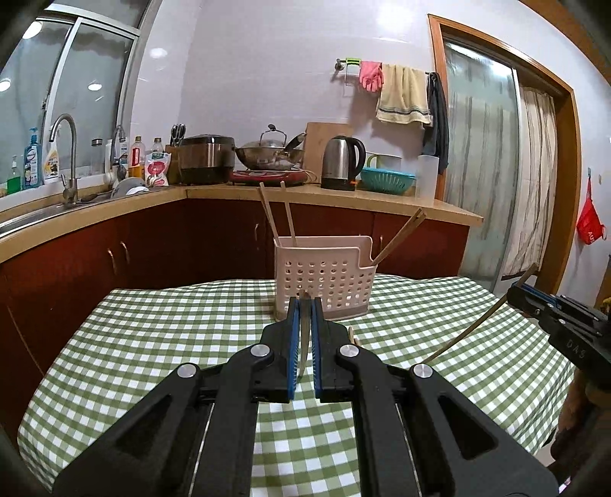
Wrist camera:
pixel (x=325, y=280) ↔ pixel (x=162, y=91) distance (mm) = 1620
pixel (x=319, y=246) camera depth (mm) = 437
distance from pixel (x=192, y=213) to pixel (x=367, y=93) (mm) = 1112
sensor-to-pixel (x=279, y=108) distance (mm) = 1209
range offset pixel (x=162, y=91) behind pixel (x=192, y=213) (mm) = 215
more remote of pixel (x=325, y=280) and pixel (x=367, y=93) = pixel (x=367, y=93)
viewer distance to pixel (x=165, y=159) (mm) = 982
